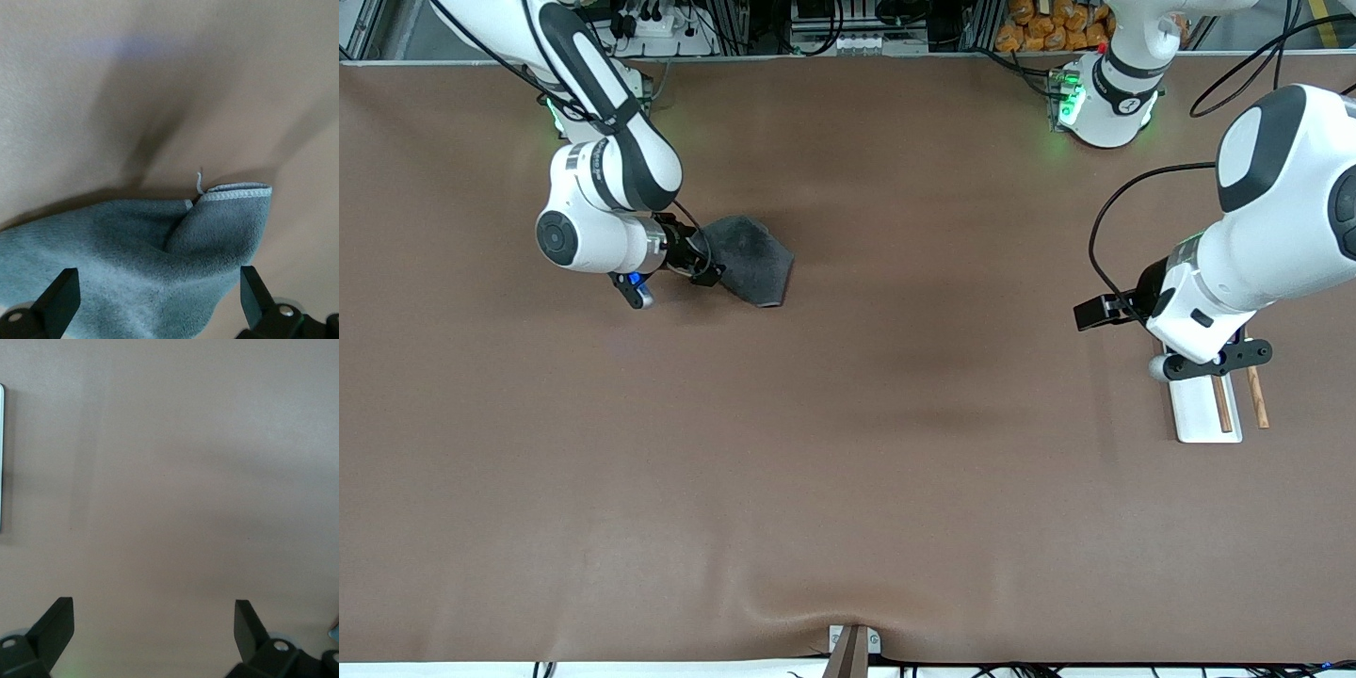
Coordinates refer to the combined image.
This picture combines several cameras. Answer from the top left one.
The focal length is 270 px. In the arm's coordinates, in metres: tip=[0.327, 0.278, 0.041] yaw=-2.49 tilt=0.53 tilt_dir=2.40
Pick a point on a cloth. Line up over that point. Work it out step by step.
Cloth: pixel (157, 283)
Spot straight below the gripper: (160, 260)
Gap right in the picture ~ -0.003 m
Gap up in the picture ~ -0.012 m
Picture right, in the arm's axes = (cos(yaw), sin(yaw)) = (cos(-2.49), sin(-2.49)) = (-0.795, -0.606)
Picture up, in the arm's axes = (-sin(yaw), cos(yaw)) = (0.606, -0.795)
Move = gap right * picture right + gap up * picture up = -0.003 * (-0.795, -0.606) + (-0.012) * (0.606, -0.795) = (-0.005, 0.011) m
Goal = tip + move = (0.327, 0.278) + (-0.005, 0.011) = (0.322, 0.289) m
Length of the move = sqrt((-0.005)**2 + 0.011**2) = 0.012 m
Already lined up (within 0.02 m)? 0.012 < 0.02, so yes
